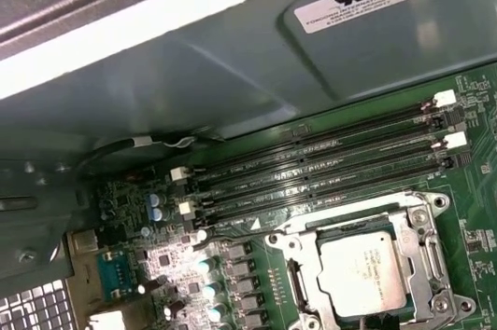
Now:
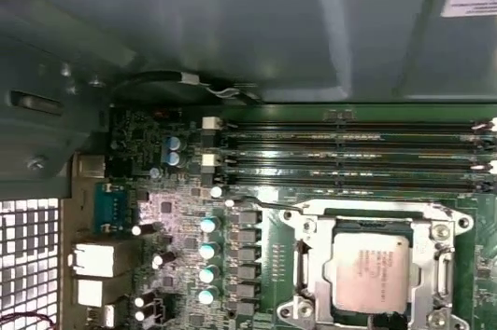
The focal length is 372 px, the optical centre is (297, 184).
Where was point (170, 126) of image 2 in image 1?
[148, 184]
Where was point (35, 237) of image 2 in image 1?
[48, 320]
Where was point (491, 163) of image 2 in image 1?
[446, 138]
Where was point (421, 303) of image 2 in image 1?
[420, 291]
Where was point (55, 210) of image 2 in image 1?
[61, 290]
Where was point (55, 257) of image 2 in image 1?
out of view
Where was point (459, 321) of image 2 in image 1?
[464, 299]
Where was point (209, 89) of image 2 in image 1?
[166, 144]
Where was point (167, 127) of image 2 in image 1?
[146, 186]
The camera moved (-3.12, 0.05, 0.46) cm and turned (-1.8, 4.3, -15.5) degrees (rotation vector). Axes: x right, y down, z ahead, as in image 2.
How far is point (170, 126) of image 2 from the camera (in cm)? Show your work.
Same point in image 1: (148, 184)
Lens distortion: small
With the camera's turn undone = (148, 184) rotated by (1.8, -4.3, 15.5) degrees = (122, 127)
Disparity in x = 122 - 170 = -48 px
Pixels from centre = 122 - 297 = -175 px
Depth = (focal length * move right - pixels from centre * move ahead) / disparity = (372 * (-3.12) - (-175) * 0.46) / (-48) = (-1160.64 - (-80.5)) / (-48) = -1080.14 / (-48) = 22.5 cm
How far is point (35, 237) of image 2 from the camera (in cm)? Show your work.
Same point in image 1: (48, 320)
Lens distortion: small
With the camera's turn undone = (48, 320) rotated by (1.8, -4.3, 15.5) degrees = (-20, 236)
Disparity in x = -20 - 35 = -55 px
Pixels from centre = -20 - 297 = -317 px
Depth = (focal length * move right - pixels from centre * move ahead) / disparity = (372 * (-3.12) - (-317) * 0.46) / (-55) = (-1160.64 - (-145.82)) / (-55) = -1014.82 / (-55) = 18.5 cm
